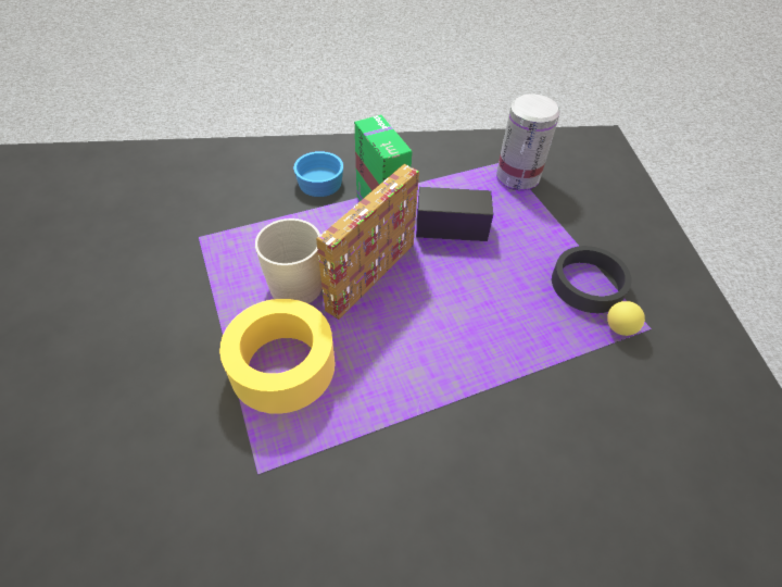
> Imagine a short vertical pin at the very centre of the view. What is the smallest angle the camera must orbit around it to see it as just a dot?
~39 degrees
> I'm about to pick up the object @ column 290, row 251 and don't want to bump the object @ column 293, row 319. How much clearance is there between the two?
~2.2 cm
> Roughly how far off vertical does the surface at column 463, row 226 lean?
~0 degrees
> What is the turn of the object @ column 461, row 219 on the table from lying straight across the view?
~3 degrees
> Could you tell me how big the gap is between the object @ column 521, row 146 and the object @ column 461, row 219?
~7.4 cm
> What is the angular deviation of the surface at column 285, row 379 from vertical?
~90 degrees
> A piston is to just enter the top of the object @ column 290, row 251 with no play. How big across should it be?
~6.9 cm
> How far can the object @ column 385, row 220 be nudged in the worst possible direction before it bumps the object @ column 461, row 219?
~1.4 cm
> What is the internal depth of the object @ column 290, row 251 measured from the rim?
~7.2 cm
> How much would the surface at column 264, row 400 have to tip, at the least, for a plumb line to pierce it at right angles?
~90 degrees
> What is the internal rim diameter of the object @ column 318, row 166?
~6.4 cm
